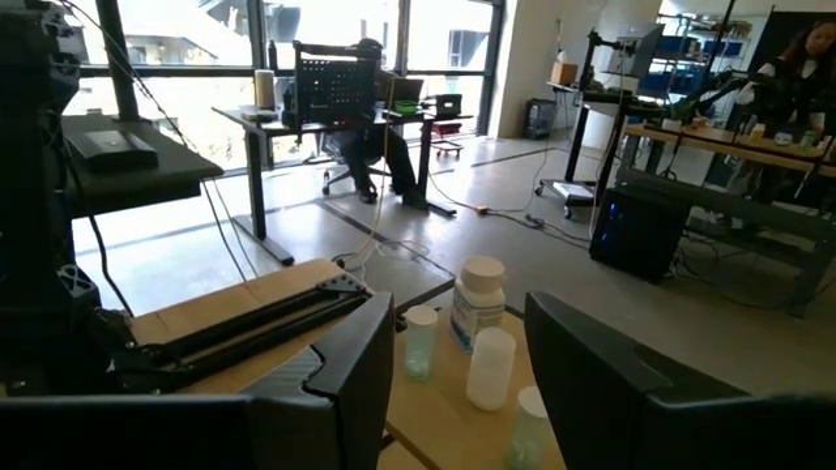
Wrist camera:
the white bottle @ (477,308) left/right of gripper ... Right
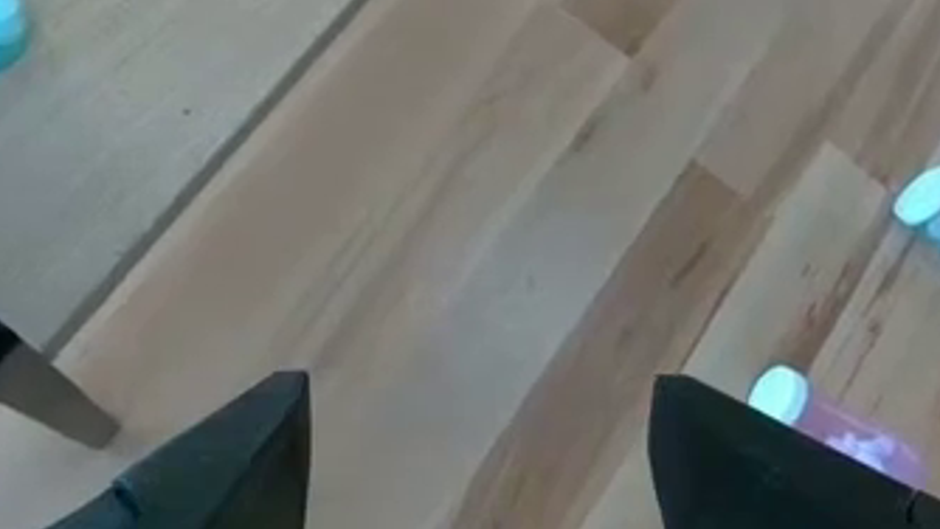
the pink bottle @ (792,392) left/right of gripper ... Right
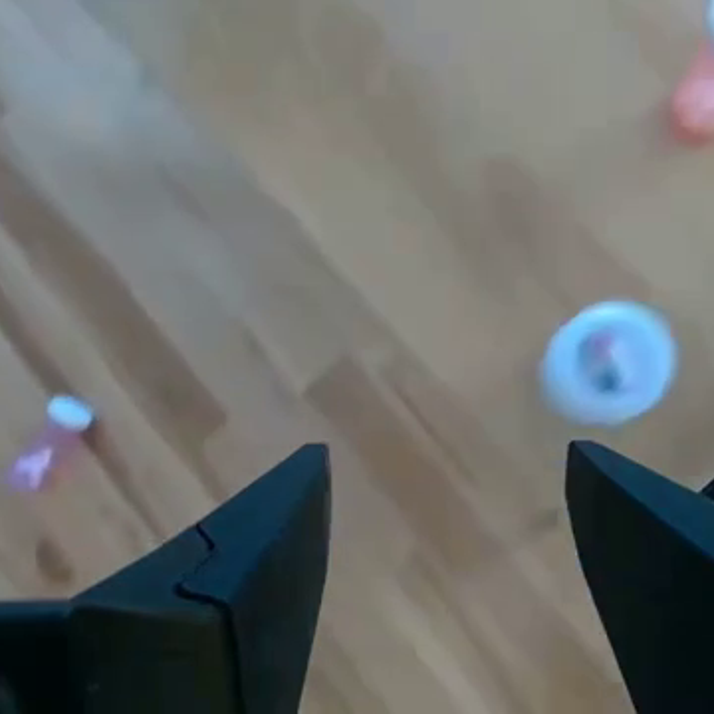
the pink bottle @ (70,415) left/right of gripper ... Left
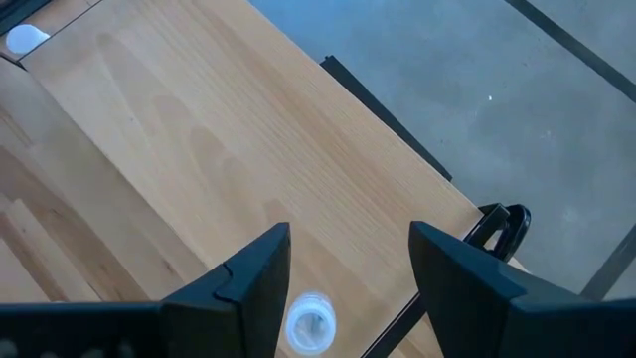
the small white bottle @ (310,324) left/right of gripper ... Left
